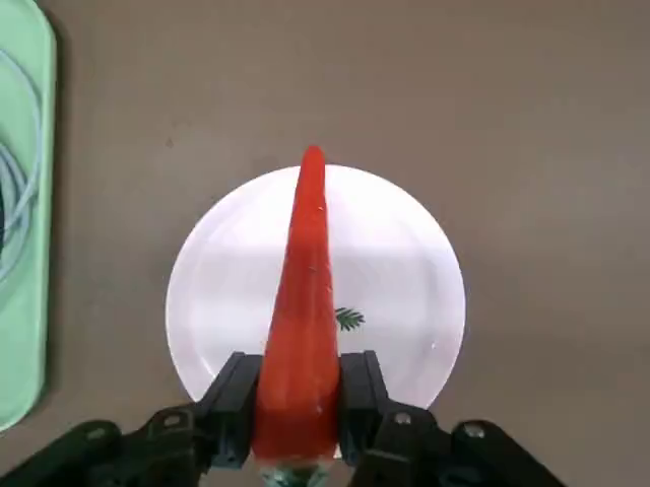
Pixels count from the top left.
<question>Estimate the distance between the camera and the pink plate @ (407,273). (Unit: centimeters) Leave out the unit.</question>
<answer>26.0</answer>
<question>Need depth of the surface at (207,339) from the camera. (Unit: centimeters) Leave out the unit.</question>
<answer>24.5</answer>
<question>I want to know how far the surface at (293,380) is from the camera. (Unit: centimeters) Leave out the unit.</question>
<answer>11.4</answer>
<question>How far into the scene is the surface at (387,299), counting from the camera? (Unit: centimeters) Leave out the unit.</question>
<answer>26.1</answer>
<question>camera to the surface at (583,188) distance pls
(Unit: centimeters) Leave out the unit.</question>
<answer>27.5</answer>
